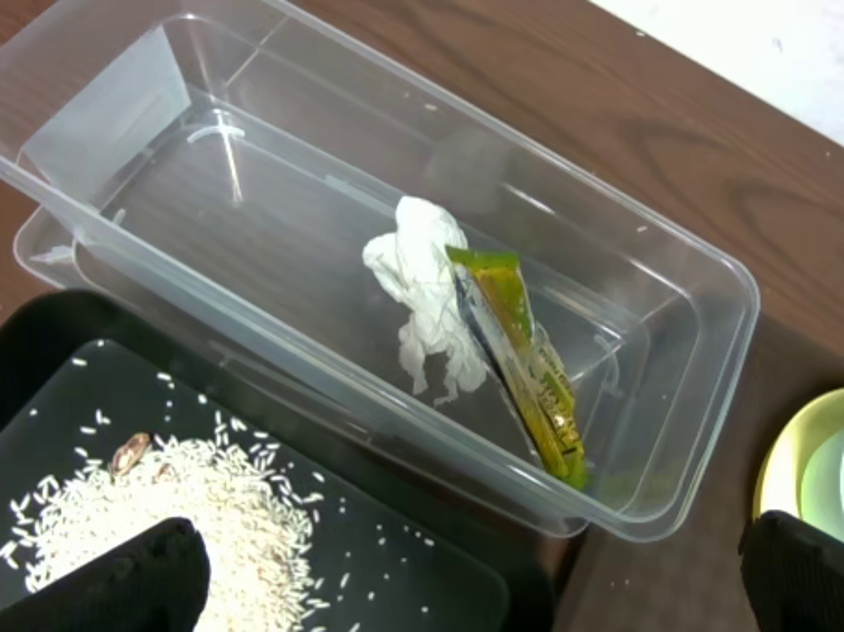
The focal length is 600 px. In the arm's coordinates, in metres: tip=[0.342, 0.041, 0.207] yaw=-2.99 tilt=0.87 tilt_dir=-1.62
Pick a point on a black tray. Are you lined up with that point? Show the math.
Black tray: at (472, 577)
Spot straight below the gripper: (363, 569)
Gap right in the picture ≈ 0.053 m
Gap up in the picture ≈ -0.003 m
Picture right, in the arm's axes = (cos(yaw), sin(yaw)) = (cos(-2.99), sin(-2.99)) = (-0.989, -0.151)
Picture up, in the arm's axes = (-sin(yaw), cos(yaw)) = (0.151, -0.989)
Move = gap right × picture right + gap up × picture up = 0.053 × (-0.989, -0.151) + (-0.003) × (0.151, -0.989) = (-0.053, -0.005) m
Target = tip + move = (0.342, 0.041) + (-0.053, -0.005) = (0.289, 0.036) m
Distance to move = √((-0.053)² + (-0.005)²) = 0.053 m
Lined up (within 0.02 m)? 0.053 ≥ 0.02, so no
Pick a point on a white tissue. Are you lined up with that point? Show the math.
White tissue: at (405, 258)
Spot straight below the gripper: (363, 569)
Gap right in the picture ≈ 0.007 m
Gap up in the picture ≈ 0.150 m
Picture right, in the arm's axes = (cos(yaw), sin(yaw)) = (cos(-2.99), sin(-2.99)) = (-0.989, -0.151)
Picture up, in the arm's axes = (-sin(yaw), cos(yaw)) = (0.151, -0.989)
Move = gap right × picture right + gap up × picture up = 0.007 × (-0.989, -0.151) + 0.150 × (0.151, -0.989) = (0.016, -0.149) m
Target = tip + move = (0.342, 0.041) + (0.016, -0.149) = (0.358, -0.108) m
Distance to move = √(0.016² + (-0.149)²) = 0.150 m
Lined up (within 0.02 m)? 0.150 ≥ 0.02, so no
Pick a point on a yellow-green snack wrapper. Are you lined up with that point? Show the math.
Yellow-green snack wrapper: at (488, 278)
Spot straight below the gripper: (363, 569)
Gap right in the picture ≈ 0.050 m
Gap up in the picture ≈ 0.139 m
Picture right, in the arm's axes = (cos(yaw), sin(yaw)) = (cos(-2.99), sin(-2.99)) = (-0.989, -0.151)
Picture up, in the arm's axes = (-sin(yaw), cos(yaw)) = (0.151, -0.989)
Move = gap right × picture right + gap up × picture up = 0.050 × (-0.989, -0.151) + 0.139 × (0.151, -0.989) = (-0.028, -0.145) m
Target = tip + move = (0.342, 0.041) + (-0.028, -0.145) = (0.314, -0.104) m
Distance to move = √((-0.028)² + (-0.145)²) = 0.148 m
Lined up (within 0.02 m)? 0.148 ≥ 0.02, so no
